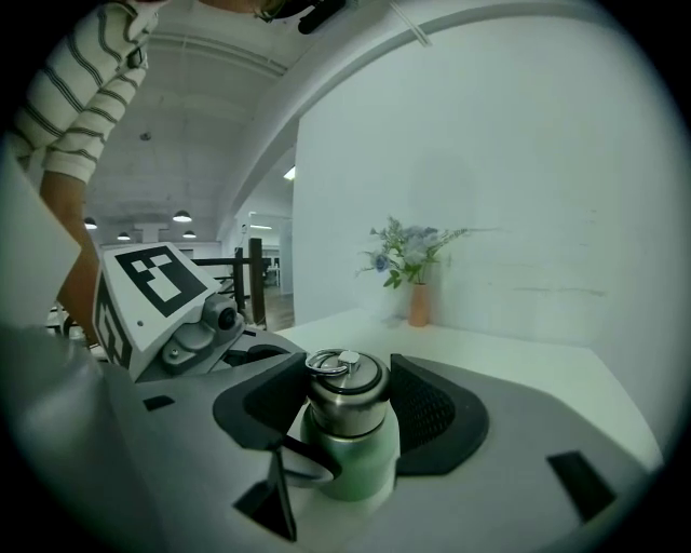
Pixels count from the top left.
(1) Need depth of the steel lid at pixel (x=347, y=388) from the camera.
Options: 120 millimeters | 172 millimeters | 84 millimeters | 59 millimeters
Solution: 84 millimeters
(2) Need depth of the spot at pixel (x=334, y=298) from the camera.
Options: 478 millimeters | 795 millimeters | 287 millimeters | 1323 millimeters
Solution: 795 millimeters
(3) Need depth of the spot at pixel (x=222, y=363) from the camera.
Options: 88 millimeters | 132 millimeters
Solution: 88 millimeters
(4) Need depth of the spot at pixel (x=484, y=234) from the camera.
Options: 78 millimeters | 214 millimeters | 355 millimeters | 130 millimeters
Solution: 355 millimeters
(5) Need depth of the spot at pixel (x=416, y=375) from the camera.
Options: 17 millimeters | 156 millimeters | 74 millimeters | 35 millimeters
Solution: 74 millimeters
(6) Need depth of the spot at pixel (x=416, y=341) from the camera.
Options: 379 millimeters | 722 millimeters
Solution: 379 millimeters
